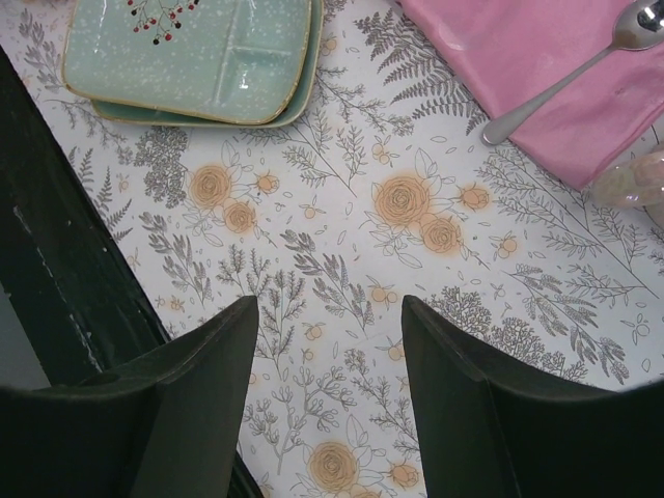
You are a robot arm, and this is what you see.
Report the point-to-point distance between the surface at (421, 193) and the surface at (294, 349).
Approx. 16.4 cm
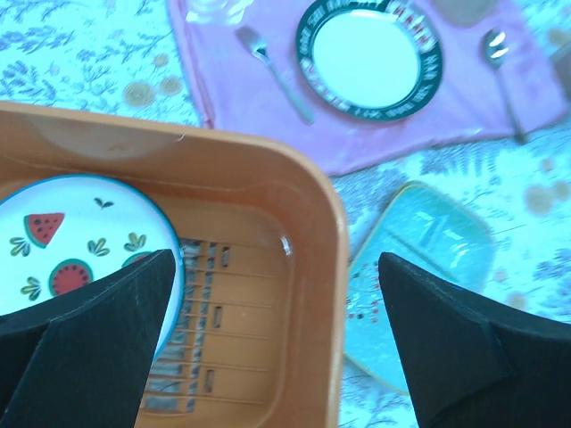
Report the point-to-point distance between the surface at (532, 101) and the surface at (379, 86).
Approx. 21.9 cm
